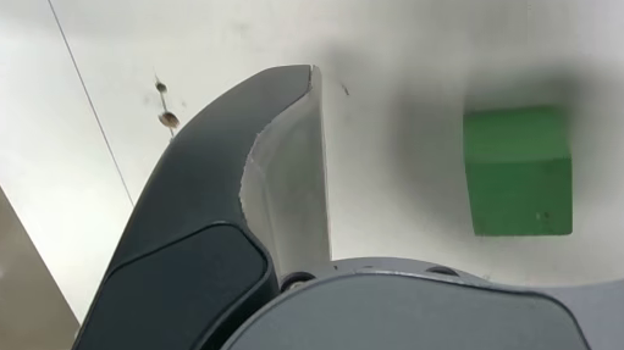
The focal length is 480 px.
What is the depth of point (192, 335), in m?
0.060
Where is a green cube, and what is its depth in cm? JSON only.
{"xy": [518, 154], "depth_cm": 18.7}
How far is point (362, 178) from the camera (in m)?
0.258
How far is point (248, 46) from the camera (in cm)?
23.1
